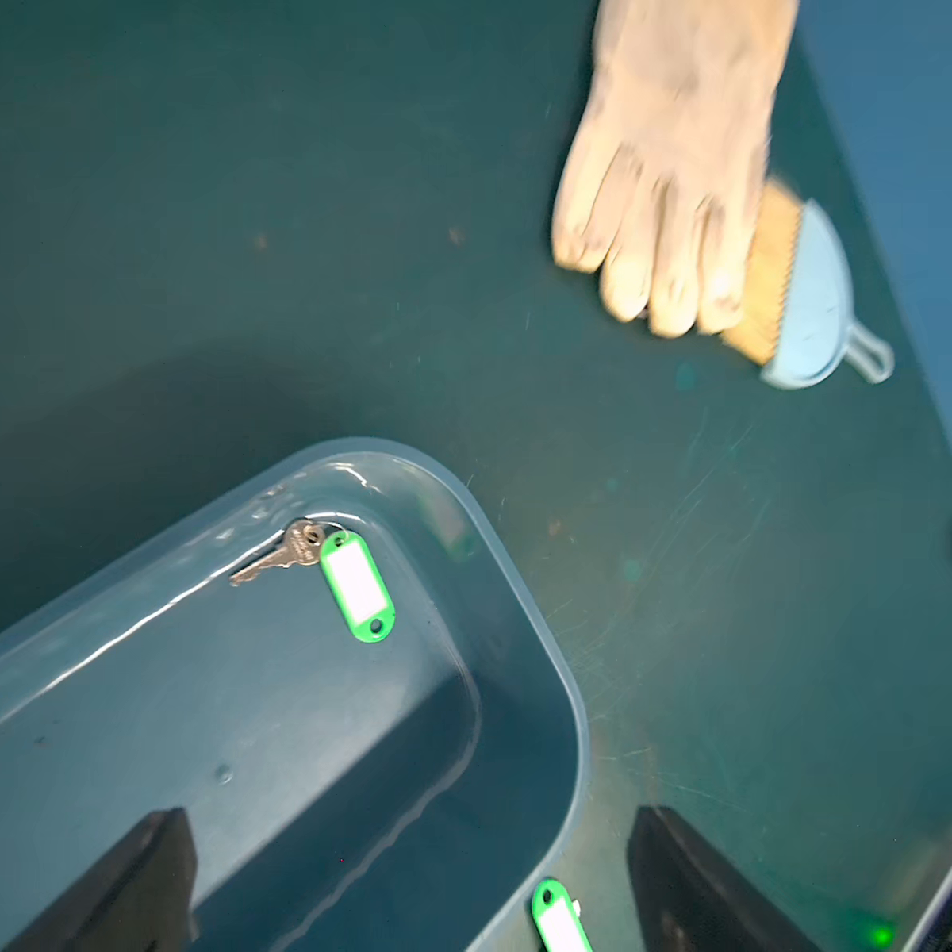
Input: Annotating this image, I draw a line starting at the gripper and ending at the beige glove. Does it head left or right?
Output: right
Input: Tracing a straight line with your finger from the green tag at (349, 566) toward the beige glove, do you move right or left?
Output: right
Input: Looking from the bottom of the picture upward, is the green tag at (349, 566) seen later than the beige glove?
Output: no
